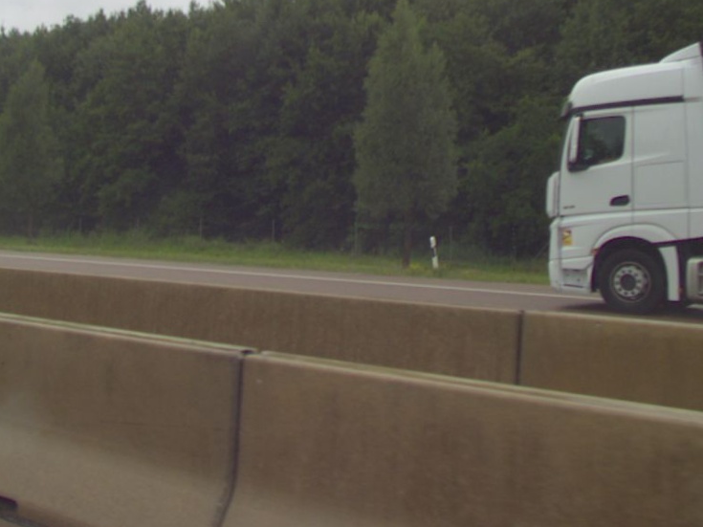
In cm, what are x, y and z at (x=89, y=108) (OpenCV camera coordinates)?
(-1833, -1045, 6472)

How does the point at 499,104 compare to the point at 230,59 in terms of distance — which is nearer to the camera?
the point at 499,104

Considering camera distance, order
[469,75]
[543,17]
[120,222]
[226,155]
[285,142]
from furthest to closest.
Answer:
[120,222] > [226,155] > [285,142] > [543,17] > [469,75]

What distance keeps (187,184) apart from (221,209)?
259cm

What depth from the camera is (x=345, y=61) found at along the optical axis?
51.9m

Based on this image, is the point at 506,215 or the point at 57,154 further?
the point at 57,154

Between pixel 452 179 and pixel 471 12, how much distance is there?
672 inches

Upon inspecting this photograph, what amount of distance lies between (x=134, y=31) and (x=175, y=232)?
22273 millimetres

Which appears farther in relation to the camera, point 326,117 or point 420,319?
point 326,117

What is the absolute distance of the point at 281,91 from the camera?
55.1 meters

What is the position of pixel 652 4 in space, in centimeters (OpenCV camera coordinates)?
(1403, -1186, 4574)

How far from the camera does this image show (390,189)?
36.7 meters

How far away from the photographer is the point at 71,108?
73.7 meters

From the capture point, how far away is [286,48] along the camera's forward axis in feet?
183

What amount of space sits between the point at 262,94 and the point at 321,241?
995 cm

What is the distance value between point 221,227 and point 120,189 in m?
6.92

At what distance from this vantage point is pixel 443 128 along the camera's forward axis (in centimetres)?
3647

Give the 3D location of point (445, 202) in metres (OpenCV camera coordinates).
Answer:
(3.52, -2.31, 37.10)

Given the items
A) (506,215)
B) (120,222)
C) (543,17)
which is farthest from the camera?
(120,222)

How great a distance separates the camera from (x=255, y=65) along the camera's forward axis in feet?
192

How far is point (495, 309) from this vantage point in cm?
1621

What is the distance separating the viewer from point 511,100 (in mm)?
45566

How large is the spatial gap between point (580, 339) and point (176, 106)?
50105 mm
